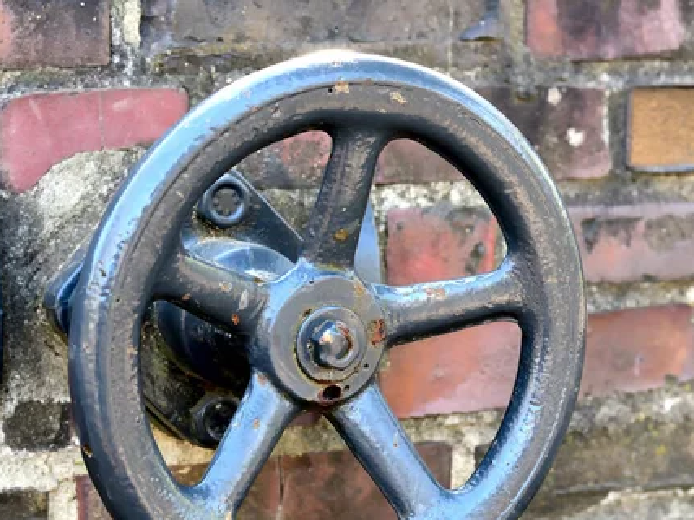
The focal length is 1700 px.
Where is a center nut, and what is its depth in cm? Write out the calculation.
Pixel: (330, 343)
Edges: (316, 379), (345, 307)
Size in pixels = √((345 - 316)² + (379 - 307)²) = 78 px
Physical size ≈ 4.1 cm
Distance = focal length · physical size / size in pixels = 1700 · 4.1 / 78 = 89.4 cm
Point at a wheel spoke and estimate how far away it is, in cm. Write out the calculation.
Pixel: (451, 304)
Edges: (386, 316), (524, 290)
Size in pixels = √((524 - 386)² + (316 - 290)²) = 140 px
Physical size ≈ 7.8 cm
Distance = focal length · physical size / size in pixels = 1700 · 7.8 / 140 = 94.7 cm
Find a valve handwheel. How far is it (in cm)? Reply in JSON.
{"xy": [324, 340], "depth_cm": 90.5}
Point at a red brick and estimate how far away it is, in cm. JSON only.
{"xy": [272, 507], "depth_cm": 115.6}
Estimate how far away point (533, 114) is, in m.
1.178
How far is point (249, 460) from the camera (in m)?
0.908
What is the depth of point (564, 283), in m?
0.956
